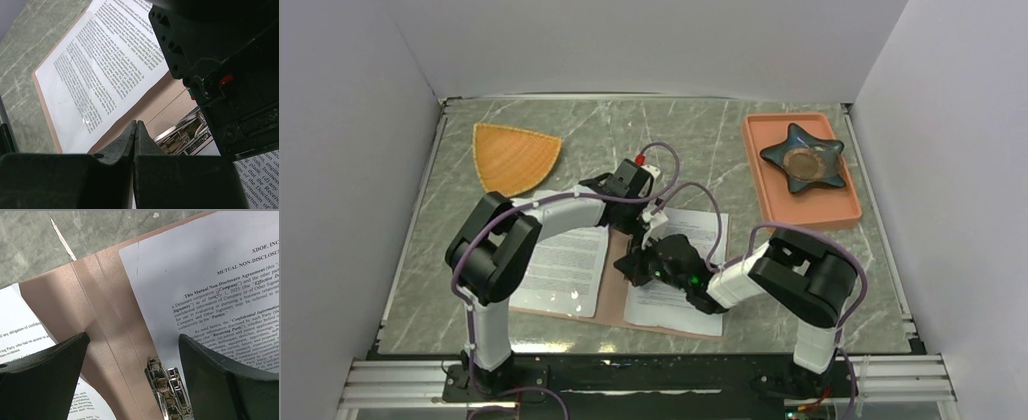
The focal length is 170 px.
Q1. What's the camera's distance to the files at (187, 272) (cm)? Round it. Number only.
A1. 13

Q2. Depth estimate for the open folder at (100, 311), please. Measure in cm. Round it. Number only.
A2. 14

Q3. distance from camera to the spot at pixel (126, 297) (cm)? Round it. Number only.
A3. 14

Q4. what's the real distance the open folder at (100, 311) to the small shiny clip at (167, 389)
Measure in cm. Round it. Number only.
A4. 10

